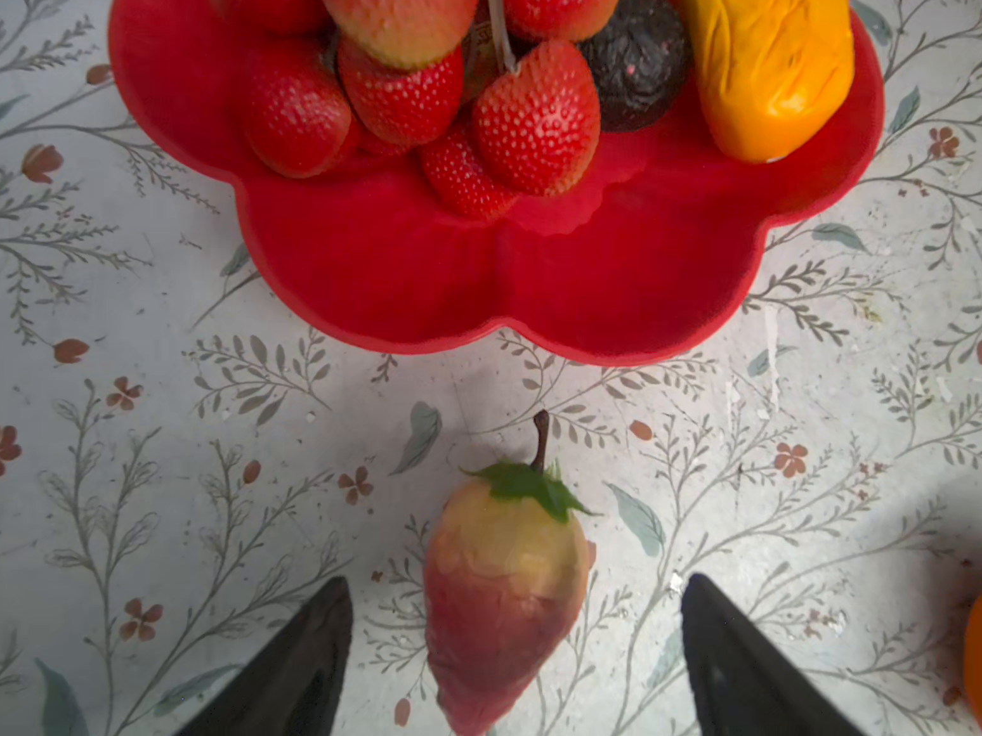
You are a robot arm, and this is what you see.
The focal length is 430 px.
(1) Relative to the gripper, is the yellow-orange squash-like fruit at <769, 61> on the right or the left in this photo?
A: right B: left
Solution: A
(2) If we drive the gripper forward 5.2 centimeters, do the fingertips go past the point where they'd be even with the yellow-orange squash-like fruit at <769, 61>?
A: No B: Yes
Solution: A
(3) The direction from the red strawberry at <506, 601> to the yellow-orange squash-like fruit at <769, 61> in the image: down or up?
A: up B: down
Solution: A
(4) Someone wants to drag the red strawberry at <506, 601> to the yellow-orange squash-like fruit at <769, 61>. Do they drag it right or left in the picture?
A: left B: right
Solution: B
